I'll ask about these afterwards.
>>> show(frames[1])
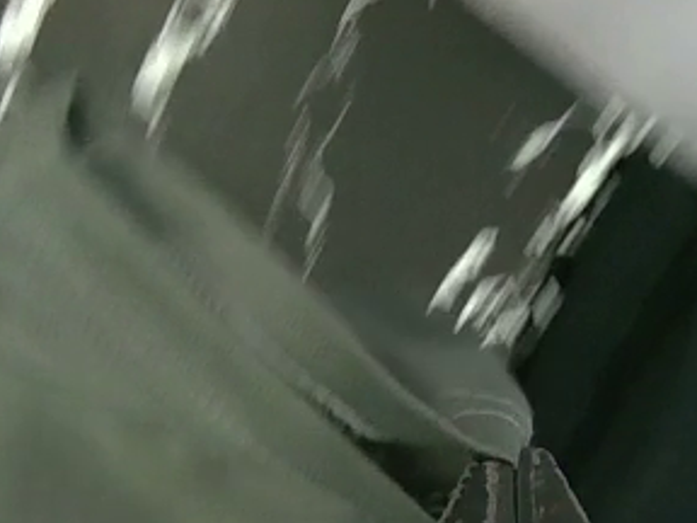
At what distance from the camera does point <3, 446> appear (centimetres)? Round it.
25 cm
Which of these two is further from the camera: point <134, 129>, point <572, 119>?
Point <572, 119>
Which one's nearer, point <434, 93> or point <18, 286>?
Point <18, 286>
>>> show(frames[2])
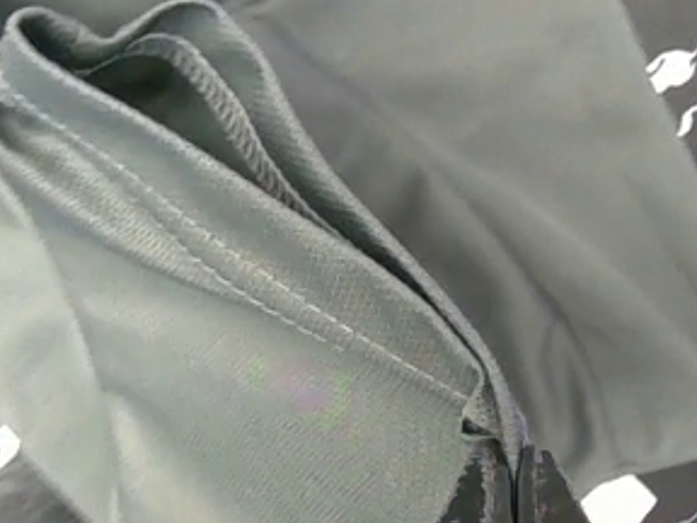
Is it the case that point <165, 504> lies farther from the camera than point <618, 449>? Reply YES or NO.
NO
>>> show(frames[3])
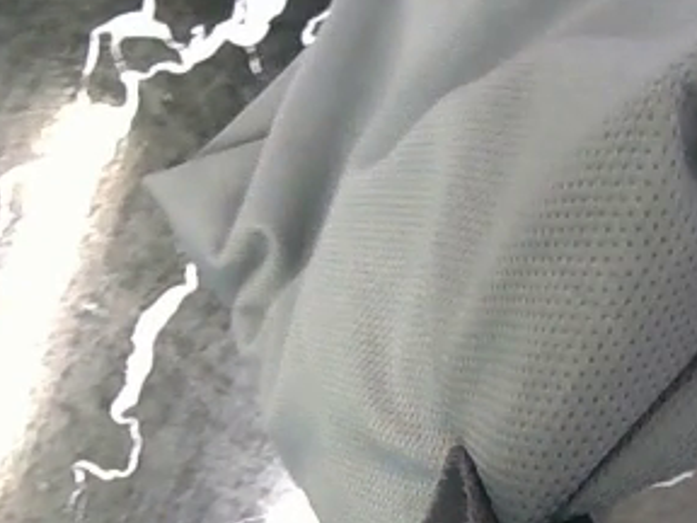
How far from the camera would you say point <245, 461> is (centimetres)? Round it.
30 cm
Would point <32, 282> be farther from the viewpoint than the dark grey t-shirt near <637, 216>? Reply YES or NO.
YES
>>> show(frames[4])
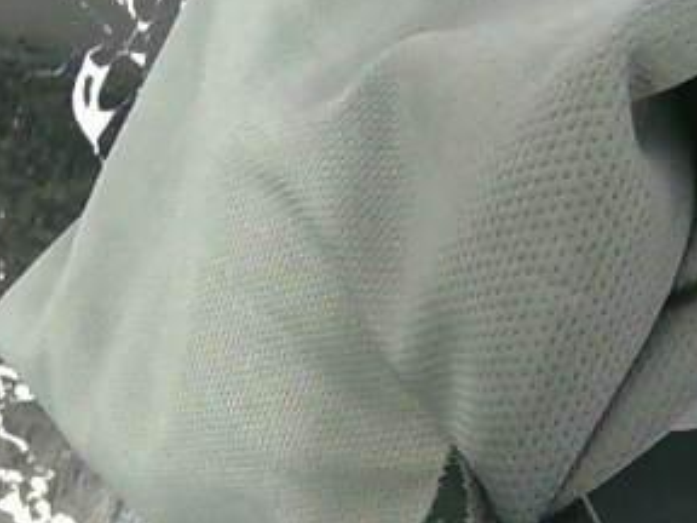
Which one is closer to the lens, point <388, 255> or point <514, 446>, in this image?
Point <514, 446>
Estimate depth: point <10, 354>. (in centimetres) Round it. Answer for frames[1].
26 cm
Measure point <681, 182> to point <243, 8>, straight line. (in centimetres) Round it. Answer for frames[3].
20 cm
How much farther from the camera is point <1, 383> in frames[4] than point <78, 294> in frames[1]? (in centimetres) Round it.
7 cm
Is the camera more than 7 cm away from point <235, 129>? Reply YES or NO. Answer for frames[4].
YES
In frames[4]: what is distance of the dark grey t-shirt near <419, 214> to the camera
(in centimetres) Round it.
12 cm
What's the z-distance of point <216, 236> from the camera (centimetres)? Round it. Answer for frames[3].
27 cm
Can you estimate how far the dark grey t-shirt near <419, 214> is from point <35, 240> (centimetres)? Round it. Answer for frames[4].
23 cm
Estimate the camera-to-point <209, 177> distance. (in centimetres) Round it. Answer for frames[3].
28 cm
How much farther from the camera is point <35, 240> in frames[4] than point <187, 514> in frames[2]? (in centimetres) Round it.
10 cm
